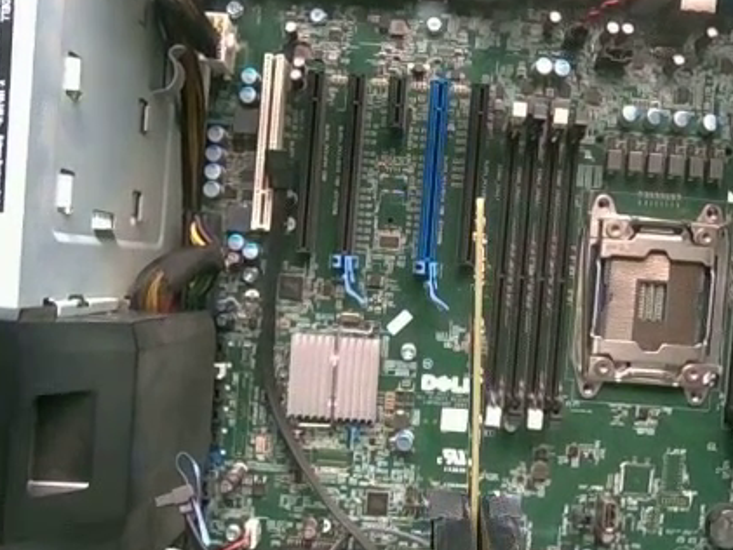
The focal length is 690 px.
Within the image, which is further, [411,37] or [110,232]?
[411,37]

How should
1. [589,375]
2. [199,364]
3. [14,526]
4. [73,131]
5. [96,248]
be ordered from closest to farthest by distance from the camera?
[14,526], [73,131], [96,248], [199,364], [589,375]

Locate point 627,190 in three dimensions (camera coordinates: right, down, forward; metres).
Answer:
(0.132, -0.043, 0.339)

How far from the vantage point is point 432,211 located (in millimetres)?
339

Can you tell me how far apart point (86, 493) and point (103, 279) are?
0.081 metres

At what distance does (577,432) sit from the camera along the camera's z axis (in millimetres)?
340

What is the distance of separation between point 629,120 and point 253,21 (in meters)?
0.194

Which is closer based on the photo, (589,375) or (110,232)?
(110,232)

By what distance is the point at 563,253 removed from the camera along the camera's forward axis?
0.338 metres

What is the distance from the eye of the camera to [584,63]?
0.341m

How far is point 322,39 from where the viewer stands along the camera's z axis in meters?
0.349

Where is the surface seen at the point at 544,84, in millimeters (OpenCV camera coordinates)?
(90, -96, 342)

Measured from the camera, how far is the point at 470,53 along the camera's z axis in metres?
0.344

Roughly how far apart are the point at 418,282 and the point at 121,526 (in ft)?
0.575

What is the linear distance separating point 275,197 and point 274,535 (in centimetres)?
17.1

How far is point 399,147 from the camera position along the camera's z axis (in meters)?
0.346

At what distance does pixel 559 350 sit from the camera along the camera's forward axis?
1.106ft

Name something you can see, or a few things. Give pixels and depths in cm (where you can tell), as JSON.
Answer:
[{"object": "silver heatsink", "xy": [331, 382], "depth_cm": 33.9}, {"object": "empty CPU socket", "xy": [660, 303], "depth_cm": 33.5}, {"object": "ram", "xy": [477, 389]}]
